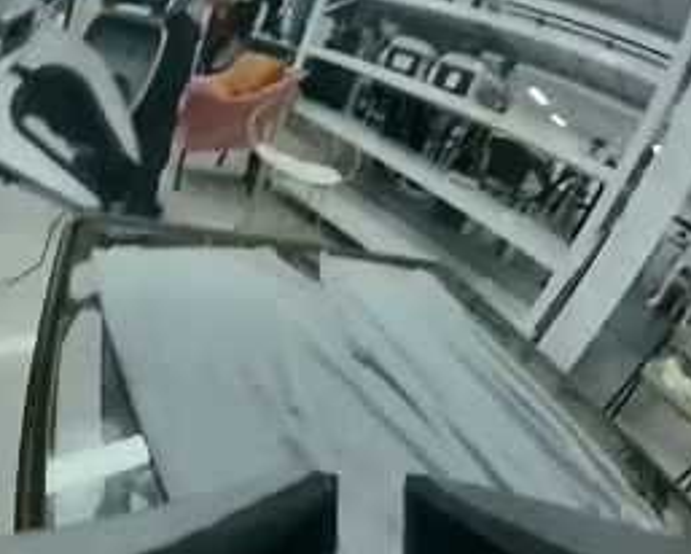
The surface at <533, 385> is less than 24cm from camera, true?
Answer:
no
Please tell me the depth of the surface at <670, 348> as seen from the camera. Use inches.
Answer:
~59.2in
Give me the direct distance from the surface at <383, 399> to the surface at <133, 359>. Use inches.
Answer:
~9.1in
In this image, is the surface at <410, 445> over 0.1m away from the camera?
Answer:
yes
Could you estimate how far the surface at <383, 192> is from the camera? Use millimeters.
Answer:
~3109mm
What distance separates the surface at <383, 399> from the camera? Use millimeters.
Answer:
~387mm
